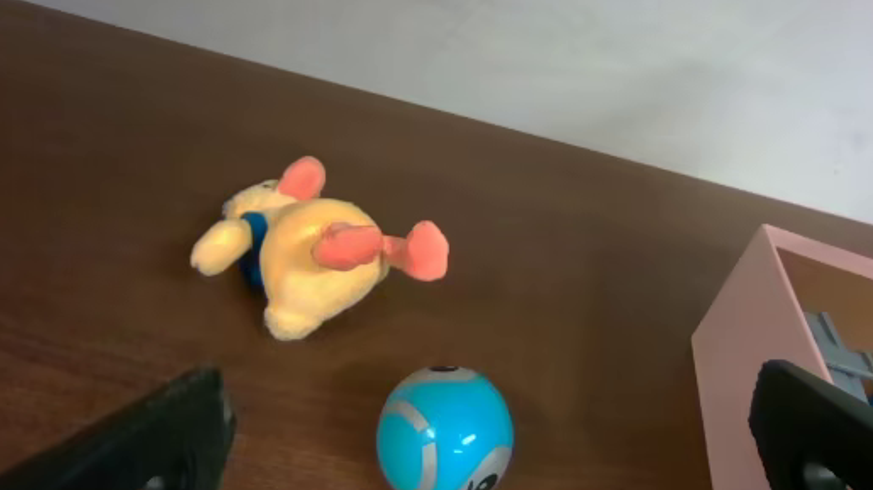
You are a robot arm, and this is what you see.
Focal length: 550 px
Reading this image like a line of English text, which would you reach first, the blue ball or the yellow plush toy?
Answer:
the yellow plush toy
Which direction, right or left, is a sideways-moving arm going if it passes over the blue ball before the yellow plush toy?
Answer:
left
